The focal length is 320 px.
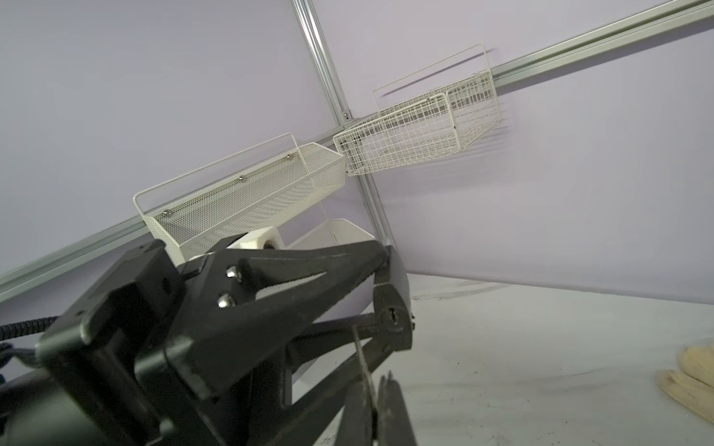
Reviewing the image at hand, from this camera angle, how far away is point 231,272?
135 mm

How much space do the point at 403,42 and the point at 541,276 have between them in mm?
517

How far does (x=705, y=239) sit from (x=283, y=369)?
0.609m

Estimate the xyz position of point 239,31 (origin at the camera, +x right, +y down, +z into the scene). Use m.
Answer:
(-0.237, -0.365, 0.659)

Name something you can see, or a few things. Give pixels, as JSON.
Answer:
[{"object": "thin metal key", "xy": [362, 359]}]

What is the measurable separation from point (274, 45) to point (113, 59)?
1.001 ft

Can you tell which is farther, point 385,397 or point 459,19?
point 459,19

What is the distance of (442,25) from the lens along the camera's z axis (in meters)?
0.559

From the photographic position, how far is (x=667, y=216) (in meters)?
0.460

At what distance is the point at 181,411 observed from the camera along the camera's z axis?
9.9cm

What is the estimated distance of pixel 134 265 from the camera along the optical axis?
0.120 m

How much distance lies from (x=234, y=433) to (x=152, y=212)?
0.526 metres

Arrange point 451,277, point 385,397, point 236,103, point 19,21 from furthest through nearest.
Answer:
1. point 451,277
2. point 236,103
3. point 19,21
4. point 385,397

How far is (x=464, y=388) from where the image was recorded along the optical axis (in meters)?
0.502

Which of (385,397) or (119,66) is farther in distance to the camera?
(119,66)

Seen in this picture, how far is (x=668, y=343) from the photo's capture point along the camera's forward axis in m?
0.428

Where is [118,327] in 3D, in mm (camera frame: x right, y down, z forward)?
(-74, 30, 105)

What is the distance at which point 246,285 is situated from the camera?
0.466ft
